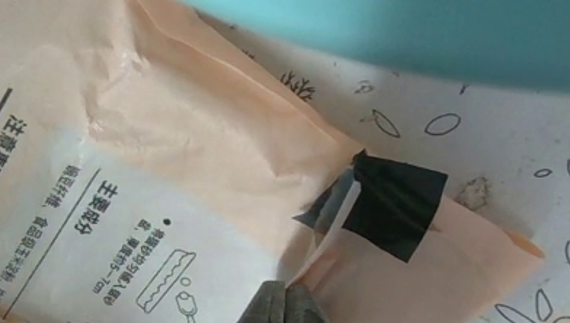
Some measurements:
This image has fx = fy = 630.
> Is the camera closer to the surface at (157, 294) than to the surface at (471, 93)?
A) No B) Yes
A) No
> Is the camera closer to the surface at (531, 198) than to the surface at (67, 205)?
A) No B) Yes
B) Yes
> If I'm looking through this camera, how far away is the surface at (419, 89)?
A) 13.2 centimetres B) 38.5 centimetres C) 22.5 centimetres D) 7.7 centimetres
A) 13.2 centimetres
